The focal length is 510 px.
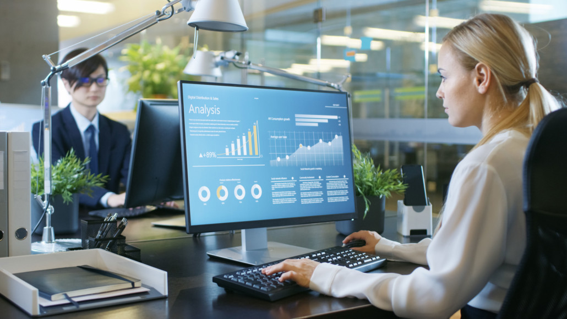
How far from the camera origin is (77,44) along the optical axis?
1658 mm

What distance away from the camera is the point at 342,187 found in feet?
5.08

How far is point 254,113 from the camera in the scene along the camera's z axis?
1.40 metres

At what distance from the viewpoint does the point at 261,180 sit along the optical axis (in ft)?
4.56

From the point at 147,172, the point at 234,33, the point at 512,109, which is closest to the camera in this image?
the point at 512,109

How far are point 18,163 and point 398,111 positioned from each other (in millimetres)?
3803

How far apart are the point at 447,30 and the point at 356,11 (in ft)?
3.32

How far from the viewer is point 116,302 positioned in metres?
1.00

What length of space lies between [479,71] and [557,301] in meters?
0.49

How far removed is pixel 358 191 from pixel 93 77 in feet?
6.15

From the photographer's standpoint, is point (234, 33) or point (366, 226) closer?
point (366, 226)

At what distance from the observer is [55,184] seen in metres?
1.73

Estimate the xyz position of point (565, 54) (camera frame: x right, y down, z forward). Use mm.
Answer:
(1938, -726, 3516)

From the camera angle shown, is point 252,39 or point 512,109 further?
point 252,39

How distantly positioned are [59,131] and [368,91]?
3.04 m

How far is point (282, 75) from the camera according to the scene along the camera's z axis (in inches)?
86.0

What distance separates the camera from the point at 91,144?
293 cm

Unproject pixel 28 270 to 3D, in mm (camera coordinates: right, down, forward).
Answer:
(-578, 253, 1160)

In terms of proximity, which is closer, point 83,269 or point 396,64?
point 83,269

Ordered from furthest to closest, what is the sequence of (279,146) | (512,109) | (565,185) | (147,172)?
(147,172)
(279,146)
(512,109)
(565,185)

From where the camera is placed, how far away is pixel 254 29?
4316 mm

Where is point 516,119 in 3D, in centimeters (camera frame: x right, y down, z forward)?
(50, -9, 110)

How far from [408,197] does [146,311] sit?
3.74 feet
